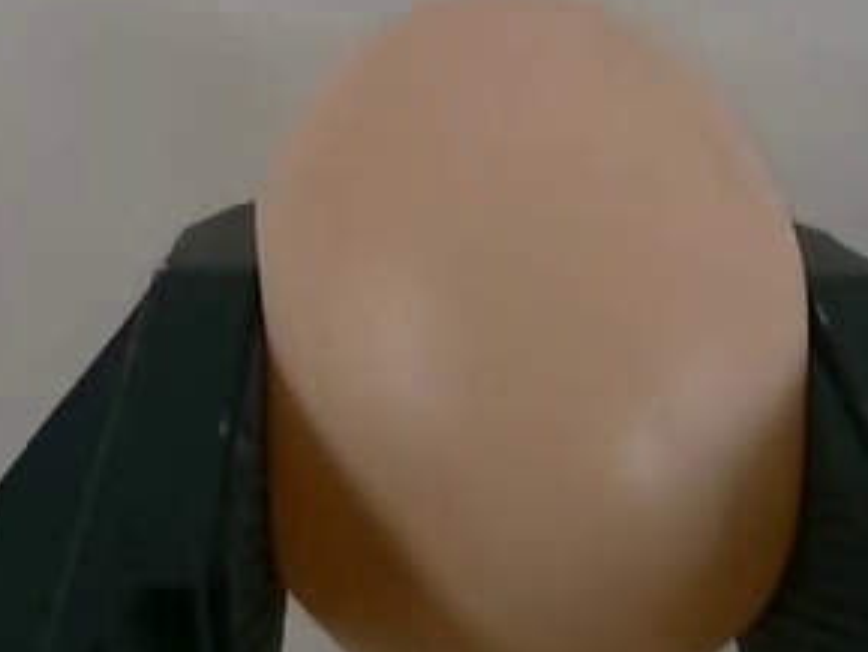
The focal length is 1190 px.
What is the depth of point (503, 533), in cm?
6.5
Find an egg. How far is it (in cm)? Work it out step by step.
Location: (536, 277)
Edges: (271, 366), (807, 336)
Apparent span = √((807 - 271)² + (366 - 336)²) = 537 px
Actual span ≈ 3.2 cm
Distance from the camera = focal length × actual span / apparent span = 1190 × 3.2 / 537 = 7.1 cm
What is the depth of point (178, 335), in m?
0.070
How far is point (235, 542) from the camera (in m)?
0.061
